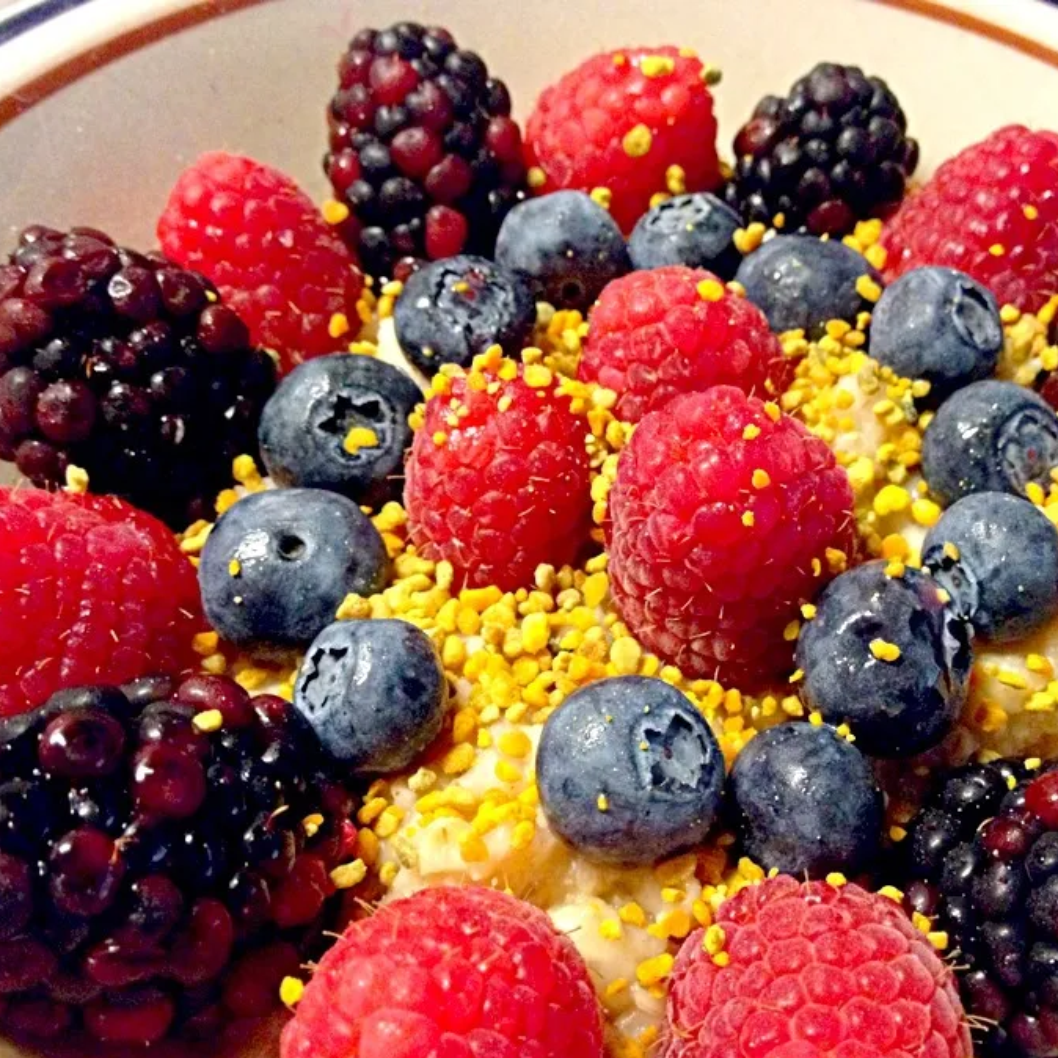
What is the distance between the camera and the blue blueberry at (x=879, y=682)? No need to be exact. Roughly 0.14 m
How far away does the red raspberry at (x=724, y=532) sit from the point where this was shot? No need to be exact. Roughly 0.14 m
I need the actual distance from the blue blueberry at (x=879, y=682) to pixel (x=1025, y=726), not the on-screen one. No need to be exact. Roughly 0.02 m
